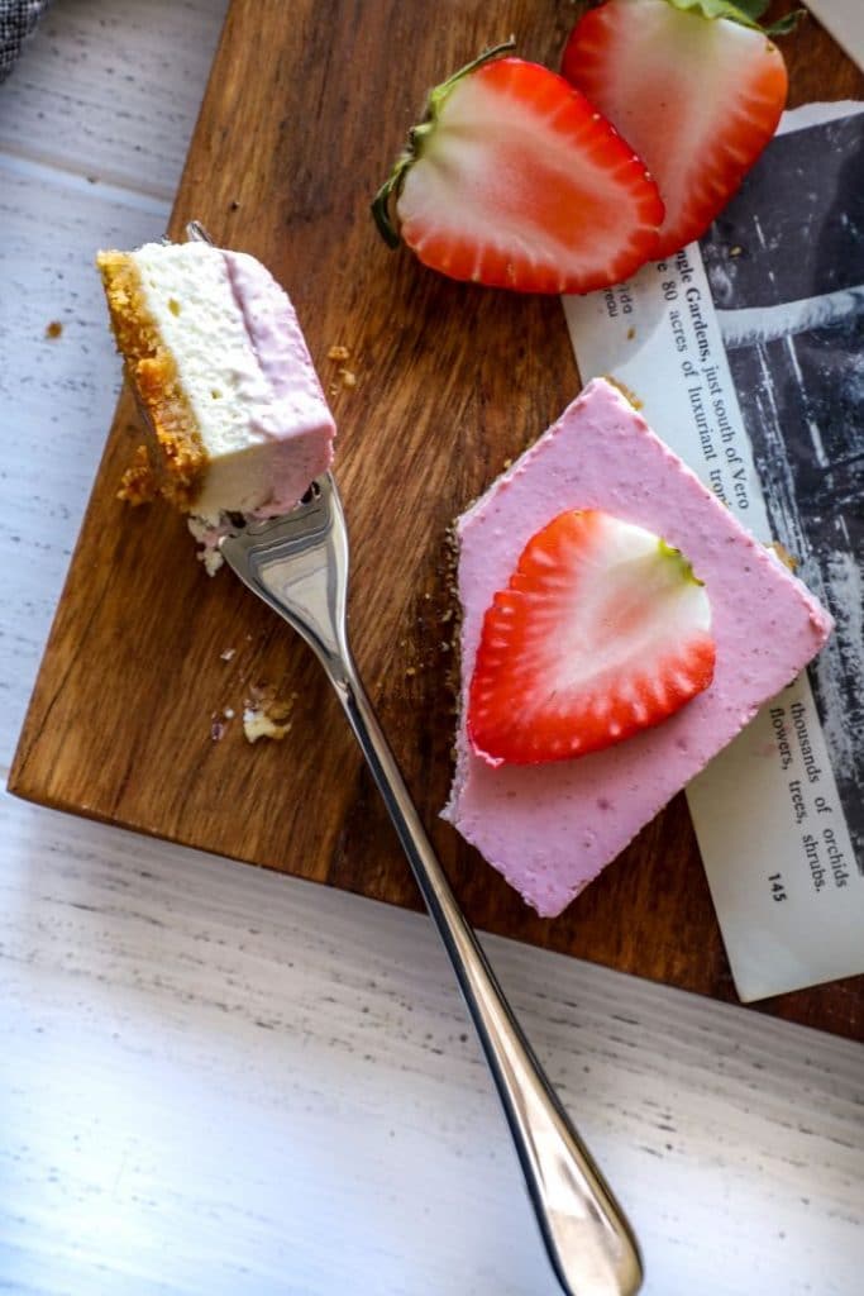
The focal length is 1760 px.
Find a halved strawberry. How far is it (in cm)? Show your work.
Location: (521, 184)
Edges: (410, 146), (655, 233)
Span in pixels = √((655 − 410)² + (233 − 146)²) = 260 px
Physical span ≈ 4.5 cm
Depth = focal length × physical span / span in pixels = 1760 × 4.5 / 260 = 30.5 cm
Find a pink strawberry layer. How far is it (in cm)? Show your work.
Location: (653, 761)
Edges: (552, 916), (657, 438)
Span in pixels = √((657 − 552)² + (916 − 438)²) = 489 px
Physical span ≈ 8.3 cm
Depth = focal length × physical span / span in pixels = 1760 × 8.3 / 489 = 29.9 cm
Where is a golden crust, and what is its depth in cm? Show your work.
Location: (153, 381)
Edges: (111, 252), (192, 503)
Span in pixels = √((192 − 111)² + (503 − 252)²) = 264 px
Physical span ≈ 4.3 cm
Depth = focal length × physical span / span in pixels = 1760 × 4.3 / 264 = 28.7 cm
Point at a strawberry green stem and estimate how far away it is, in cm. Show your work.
Location: (419, 141)
Edges: (375, 220), (511, 37)
Span in pixels = √((511 − 375)² + (220 − 37)²) = 228 px
Physical span ≈ 3.9 cm
Depth = focal length × physical span / span in pixels = 1760 × 3.9 / 228 = 30.1 cm
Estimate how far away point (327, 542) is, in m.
0.305
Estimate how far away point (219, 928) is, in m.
0.331
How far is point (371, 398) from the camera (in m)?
0.313
